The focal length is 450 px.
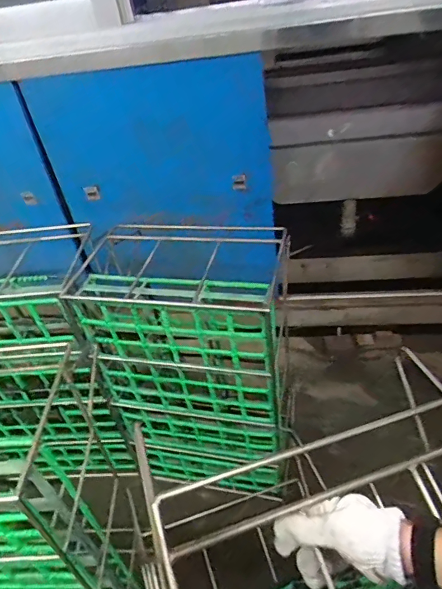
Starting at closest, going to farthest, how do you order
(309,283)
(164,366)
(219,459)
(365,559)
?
(365,559) < (164,366) < (219,459) < (309,283)

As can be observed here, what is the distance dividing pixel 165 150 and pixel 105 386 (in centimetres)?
80.4

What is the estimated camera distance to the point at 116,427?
4.757ft

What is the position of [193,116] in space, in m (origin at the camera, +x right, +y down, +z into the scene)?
(-0.084, -0.552, 1.384)

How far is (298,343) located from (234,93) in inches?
42.57

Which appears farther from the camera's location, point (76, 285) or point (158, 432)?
point (158, 432)

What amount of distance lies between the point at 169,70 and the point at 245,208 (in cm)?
54.1

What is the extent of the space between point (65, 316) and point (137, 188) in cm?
73.1

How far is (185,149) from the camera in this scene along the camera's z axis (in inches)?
59.19

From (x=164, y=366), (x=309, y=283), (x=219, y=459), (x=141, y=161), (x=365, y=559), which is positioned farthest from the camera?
(x=309, y=283)

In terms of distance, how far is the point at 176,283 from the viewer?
1093 millimetres

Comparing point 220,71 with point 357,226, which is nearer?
point 220,71

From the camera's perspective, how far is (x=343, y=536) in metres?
0.469

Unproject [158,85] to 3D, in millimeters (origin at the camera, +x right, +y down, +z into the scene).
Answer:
(-193, -643, 1371)

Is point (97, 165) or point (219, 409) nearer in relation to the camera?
point (219, 409)

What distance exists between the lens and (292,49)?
5.819ft

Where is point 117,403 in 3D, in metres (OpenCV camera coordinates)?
(-0.308, 0.326, 1.333)

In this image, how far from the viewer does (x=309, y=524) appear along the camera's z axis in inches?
19.56

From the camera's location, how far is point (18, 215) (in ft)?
5.485

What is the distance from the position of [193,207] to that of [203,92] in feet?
1.592

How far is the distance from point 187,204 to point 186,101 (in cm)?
42.5

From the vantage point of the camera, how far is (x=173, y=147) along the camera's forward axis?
1518 mm

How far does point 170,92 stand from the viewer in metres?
1.365
